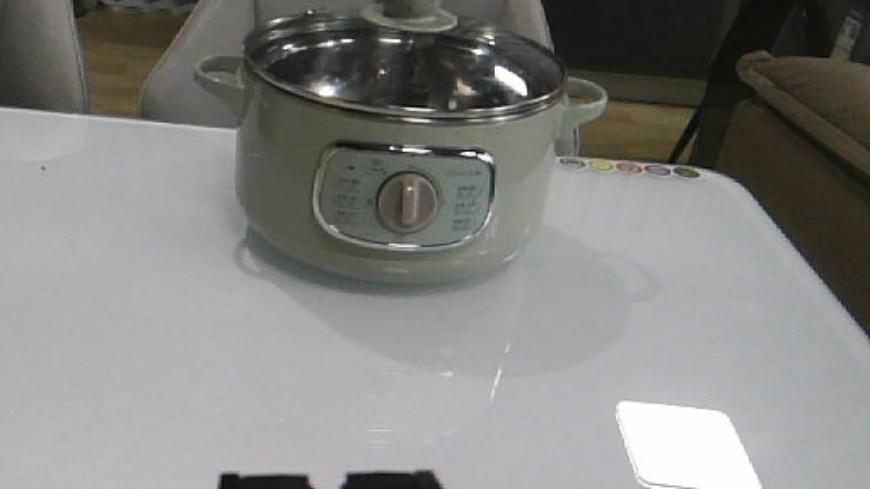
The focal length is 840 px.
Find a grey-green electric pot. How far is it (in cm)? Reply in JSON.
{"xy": [398, 137], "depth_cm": 53.0}
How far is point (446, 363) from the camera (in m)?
0.542
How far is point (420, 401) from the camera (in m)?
0.507
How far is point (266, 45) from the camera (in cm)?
62.8
